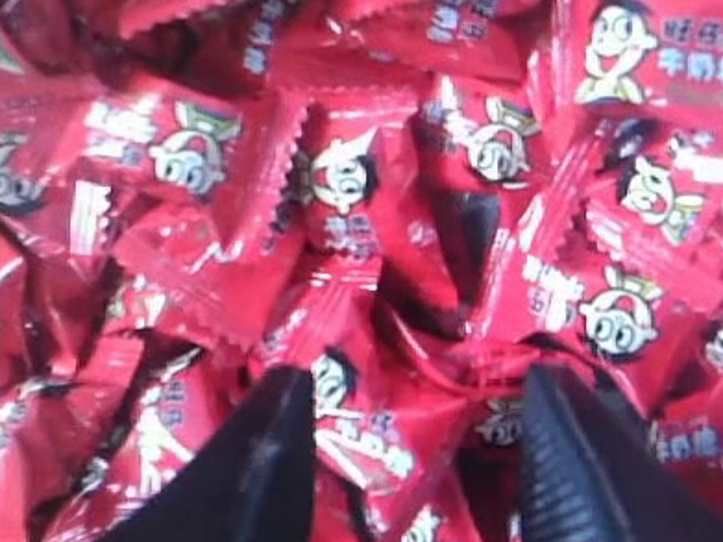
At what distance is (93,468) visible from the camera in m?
0.177

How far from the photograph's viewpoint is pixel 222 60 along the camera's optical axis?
0.531 ft

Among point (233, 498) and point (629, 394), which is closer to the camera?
point (233, 498)

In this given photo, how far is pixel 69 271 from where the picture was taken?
17.1 centimetres

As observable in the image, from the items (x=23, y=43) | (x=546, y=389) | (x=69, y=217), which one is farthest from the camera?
(x=69, y=217)

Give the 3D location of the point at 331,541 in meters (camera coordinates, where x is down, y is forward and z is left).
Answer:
(0.048, 0.169, 0.005)

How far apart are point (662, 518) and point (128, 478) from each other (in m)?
0.113

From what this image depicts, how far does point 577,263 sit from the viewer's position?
15.6 cm

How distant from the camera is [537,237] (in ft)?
0.507

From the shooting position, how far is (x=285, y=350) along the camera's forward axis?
16.5 cm

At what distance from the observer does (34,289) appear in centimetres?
17.5

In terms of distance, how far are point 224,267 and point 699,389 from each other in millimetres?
84

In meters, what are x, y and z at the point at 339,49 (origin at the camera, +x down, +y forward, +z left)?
(-0.038, 0.153, 0.004)

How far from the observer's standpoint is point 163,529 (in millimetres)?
81

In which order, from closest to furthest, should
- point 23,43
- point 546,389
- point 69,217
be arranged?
point 546,389 → point 23,43 → point 69,217

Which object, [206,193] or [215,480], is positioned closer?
[215,480]

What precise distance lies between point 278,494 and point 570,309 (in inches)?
3.01

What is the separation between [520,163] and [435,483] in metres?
0.056

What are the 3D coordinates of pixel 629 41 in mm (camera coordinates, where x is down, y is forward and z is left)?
(-33, 127, -38)

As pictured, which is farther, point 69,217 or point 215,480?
point 69,217

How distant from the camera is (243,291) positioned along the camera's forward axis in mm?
163

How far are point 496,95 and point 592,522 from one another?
0.278 ft

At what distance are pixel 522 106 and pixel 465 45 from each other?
1.5cm
